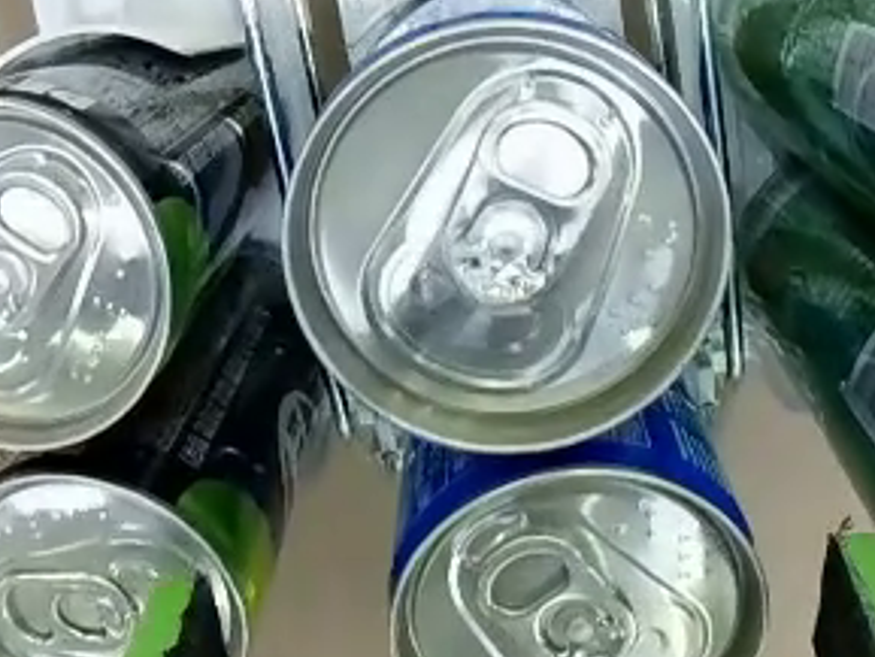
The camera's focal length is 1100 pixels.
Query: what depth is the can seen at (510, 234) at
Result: 0.123 m
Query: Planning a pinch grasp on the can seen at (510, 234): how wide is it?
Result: 0.050 m
